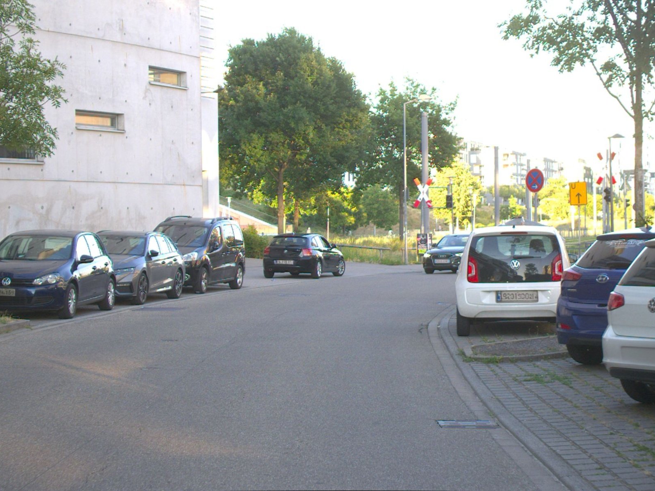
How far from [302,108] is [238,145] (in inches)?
150

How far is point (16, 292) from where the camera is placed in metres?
22.7

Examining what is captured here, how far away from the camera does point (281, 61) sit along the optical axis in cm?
6641

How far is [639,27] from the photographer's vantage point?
733 inches

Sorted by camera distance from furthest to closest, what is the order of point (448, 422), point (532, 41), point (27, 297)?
point (27, 297) → point (532, 41) → point (448, 422)

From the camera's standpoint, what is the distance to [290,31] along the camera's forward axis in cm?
6861

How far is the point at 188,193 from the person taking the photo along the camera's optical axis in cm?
4271

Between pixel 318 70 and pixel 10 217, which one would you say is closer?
pixel 10 217

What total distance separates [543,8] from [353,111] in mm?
49317

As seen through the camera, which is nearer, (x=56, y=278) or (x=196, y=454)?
(x=196, y=454)

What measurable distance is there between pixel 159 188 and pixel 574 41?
25.3 meters

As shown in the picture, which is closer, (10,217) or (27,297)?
(27,297)

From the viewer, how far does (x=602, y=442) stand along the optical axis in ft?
33.5

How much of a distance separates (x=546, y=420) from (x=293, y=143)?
54.8 metres

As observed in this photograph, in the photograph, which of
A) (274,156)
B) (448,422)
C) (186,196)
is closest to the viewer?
(448,422)

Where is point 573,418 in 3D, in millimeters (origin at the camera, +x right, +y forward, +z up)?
(2023, 11532, -1418)

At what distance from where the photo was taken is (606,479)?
8.79 m

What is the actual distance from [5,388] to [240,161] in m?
52.9

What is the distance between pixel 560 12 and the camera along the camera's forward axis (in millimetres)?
17664

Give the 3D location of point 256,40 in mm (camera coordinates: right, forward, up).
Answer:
(-3431, 67846, 9862)

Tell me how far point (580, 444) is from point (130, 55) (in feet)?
104

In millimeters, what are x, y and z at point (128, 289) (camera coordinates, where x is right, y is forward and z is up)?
(-3739, 26333, -826)

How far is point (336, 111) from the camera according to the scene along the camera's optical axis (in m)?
66.2
